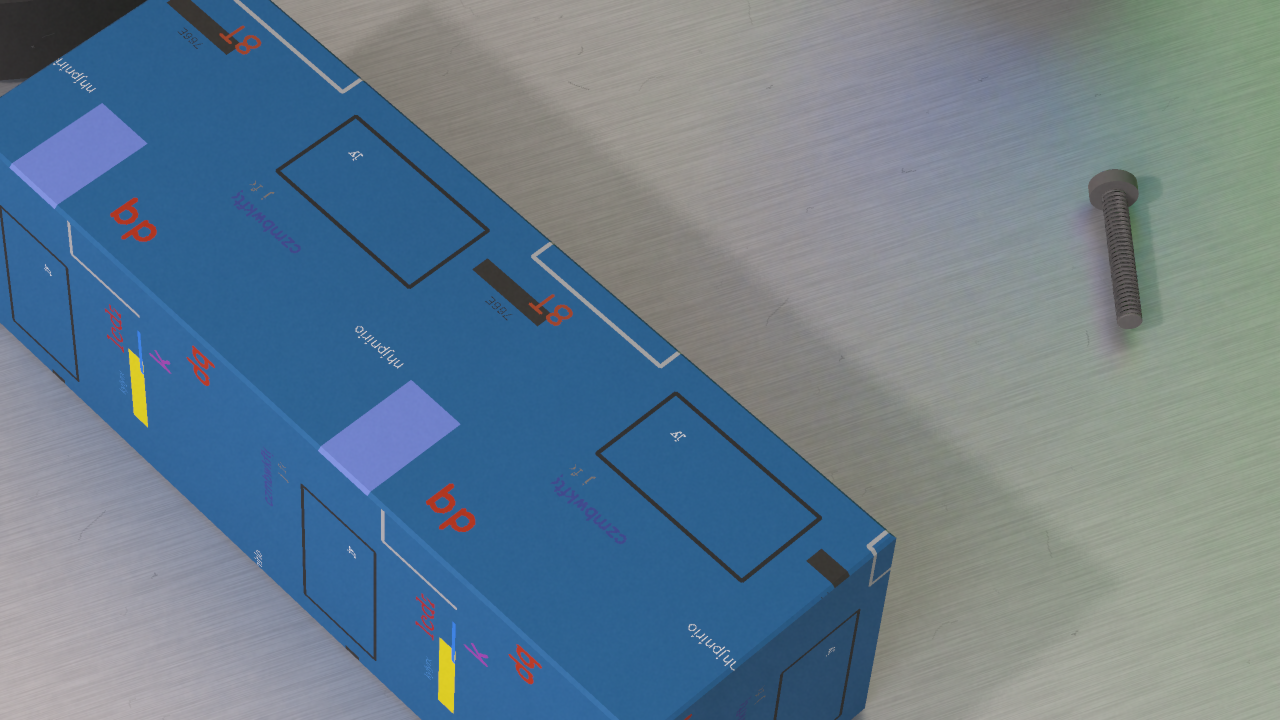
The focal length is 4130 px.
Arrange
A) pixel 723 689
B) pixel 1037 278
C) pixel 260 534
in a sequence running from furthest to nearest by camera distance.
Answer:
1. pixel 1037 278
2. pixel 260 534
3. pixel 723 689

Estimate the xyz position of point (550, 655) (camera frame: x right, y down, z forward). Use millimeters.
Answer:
(-17, 57, 801)

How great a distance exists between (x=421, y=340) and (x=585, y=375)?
34 millimetres

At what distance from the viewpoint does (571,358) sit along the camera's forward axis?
0.84 meters

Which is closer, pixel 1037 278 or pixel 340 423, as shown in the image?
pixel 340 423

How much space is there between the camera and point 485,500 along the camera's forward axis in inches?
32.34

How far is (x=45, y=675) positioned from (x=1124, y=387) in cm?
24.9

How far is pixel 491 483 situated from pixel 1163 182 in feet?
0.71

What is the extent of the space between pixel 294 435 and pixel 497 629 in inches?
2.37

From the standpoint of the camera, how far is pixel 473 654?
827mm

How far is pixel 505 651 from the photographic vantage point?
0.81 meters

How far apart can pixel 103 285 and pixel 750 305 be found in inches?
6.14

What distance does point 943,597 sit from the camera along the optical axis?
894mm

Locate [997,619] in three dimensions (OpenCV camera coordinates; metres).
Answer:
(0.077, 0.056, 0.891)

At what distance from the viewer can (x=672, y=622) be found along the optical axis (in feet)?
2.65

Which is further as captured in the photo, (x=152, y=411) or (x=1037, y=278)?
(x=1037, y=278)

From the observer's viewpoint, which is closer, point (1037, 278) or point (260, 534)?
point (260, 534)

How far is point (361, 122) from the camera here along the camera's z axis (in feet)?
2.88

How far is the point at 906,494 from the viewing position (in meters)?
0.91

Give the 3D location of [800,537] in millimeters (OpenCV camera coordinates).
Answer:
(32, 35, 820)

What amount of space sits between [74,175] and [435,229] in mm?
77

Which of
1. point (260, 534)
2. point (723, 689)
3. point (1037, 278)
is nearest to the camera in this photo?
point (723, 689)

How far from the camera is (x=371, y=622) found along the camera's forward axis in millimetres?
858
